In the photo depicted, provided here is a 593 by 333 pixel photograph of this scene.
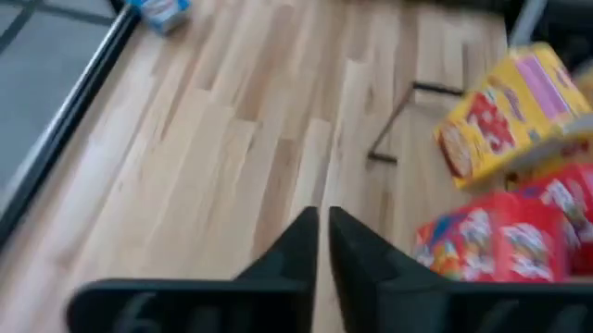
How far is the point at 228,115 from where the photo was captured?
0.510 metres

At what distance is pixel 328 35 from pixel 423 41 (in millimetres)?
195

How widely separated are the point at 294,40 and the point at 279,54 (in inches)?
1.83

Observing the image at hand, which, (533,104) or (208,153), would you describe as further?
(208,153)

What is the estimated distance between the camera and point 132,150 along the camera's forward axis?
474mm

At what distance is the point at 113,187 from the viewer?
1.470 ft

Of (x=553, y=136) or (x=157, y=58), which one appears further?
(x=157, y=58)

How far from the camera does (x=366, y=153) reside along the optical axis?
497 mm

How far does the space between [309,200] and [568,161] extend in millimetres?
302

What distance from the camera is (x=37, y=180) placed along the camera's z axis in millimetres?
436

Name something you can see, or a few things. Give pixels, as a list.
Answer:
- red cartons (491,244)

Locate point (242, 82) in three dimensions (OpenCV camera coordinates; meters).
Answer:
(-0.101, -0.155, 0.538)

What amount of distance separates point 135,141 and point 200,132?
0.103 meters

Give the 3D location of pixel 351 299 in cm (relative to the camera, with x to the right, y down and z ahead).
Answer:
(1.4, 3.3, 7.7)

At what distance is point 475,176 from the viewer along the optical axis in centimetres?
28.6

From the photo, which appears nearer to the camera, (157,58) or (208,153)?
(208,153)

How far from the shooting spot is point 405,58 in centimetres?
58.4

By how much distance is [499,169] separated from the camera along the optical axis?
269mm
